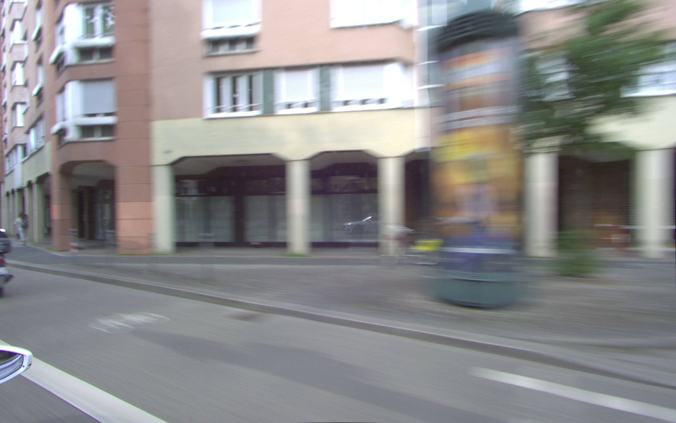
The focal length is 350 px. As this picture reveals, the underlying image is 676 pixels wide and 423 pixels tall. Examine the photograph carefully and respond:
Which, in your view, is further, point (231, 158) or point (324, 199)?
point (324, 199)

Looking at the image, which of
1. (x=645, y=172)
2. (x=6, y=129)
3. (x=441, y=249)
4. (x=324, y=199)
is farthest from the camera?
(x=6, y=129)

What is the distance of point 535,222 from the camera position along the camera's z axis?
10.7 m

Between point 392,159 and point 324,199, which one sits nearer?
point 392,159

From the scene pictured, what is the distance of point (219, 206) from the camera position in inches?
596

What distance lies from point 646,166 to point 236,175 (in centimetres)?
1431

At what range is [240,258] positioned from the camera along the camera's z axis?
1122 centimetres

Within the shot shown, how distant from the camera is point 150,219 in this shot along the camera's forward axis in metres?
12.4

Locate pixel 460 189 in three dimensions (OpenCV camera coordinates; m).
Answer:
(1.92, -0.44, 5.45)

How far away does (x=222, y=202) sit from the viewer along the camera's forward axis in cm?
1511

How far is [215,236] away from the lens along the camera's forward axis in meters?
15.2

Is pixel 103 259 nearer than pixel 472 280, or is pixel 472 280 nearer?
pixel 472 280

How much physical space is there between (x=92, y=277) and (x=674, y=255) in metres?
17.6

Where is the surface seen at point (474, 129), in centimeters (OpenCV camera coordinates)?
(210, -132, 533)

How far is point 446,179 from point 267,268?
5.66 m

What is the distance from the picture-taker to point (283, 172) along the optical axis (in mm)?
14613

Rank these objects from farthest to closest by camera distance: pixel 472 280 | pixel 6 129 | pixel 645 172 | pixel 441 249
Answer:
pixel 6 129 > pixel 645 172 > pixel 441 249 > pixel 472 280

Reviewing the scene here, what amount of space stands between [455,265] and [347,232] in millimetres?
8940

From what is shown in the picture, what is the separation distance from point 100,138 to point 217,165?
166 inches

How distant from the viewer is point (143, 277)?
27.0 ft

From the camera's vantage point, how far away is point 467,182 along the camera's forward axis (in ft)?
17.8

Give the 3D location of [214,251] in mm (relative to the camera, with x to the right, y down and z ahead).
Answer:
(-4712, 1216, 13177)

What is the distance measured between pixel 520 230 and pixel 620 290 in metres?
2.89
